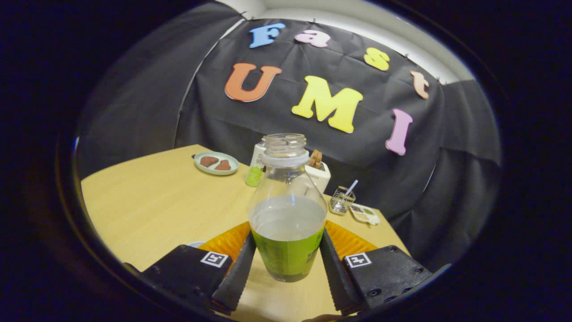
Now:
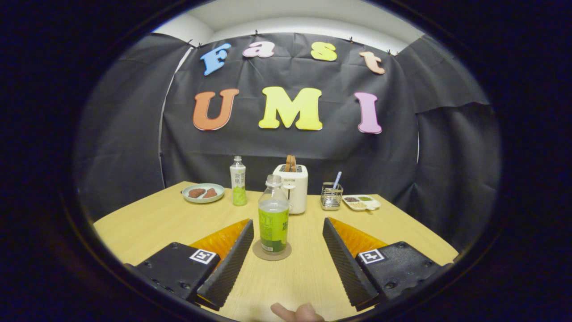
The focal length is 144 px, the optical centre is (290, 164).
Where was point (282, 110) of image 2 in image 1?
[319, 102]
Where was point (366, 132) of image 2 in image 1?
[390, 150]
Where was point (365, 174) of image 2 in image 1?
[374, 187]
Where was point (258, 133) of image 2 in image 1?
[289, 118]
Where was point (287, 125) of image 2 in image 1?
[319, 118]
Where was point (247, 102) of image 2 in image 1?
[286, 84]
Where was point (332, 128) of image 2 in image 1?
[362, 135]
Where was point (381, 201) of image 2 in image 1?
[381, 218]
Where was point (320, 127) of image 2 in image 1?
[350, 130]
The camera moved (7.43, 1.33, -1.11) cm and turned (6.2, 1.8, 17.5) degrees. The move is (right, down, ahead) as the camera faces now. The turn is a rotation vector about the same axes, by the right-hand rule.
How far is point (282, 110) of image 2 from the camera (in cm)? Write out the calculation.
Match in image 1: (319, 102)
Lens distortion: too large to triangulate
Depth ≈ 72.0 cm
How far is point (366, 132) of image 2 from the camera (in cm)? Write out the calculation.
Match in image 1: (390, 150)
Lens distortion: too large to triangulate
Depth ≈ 70.3 cm
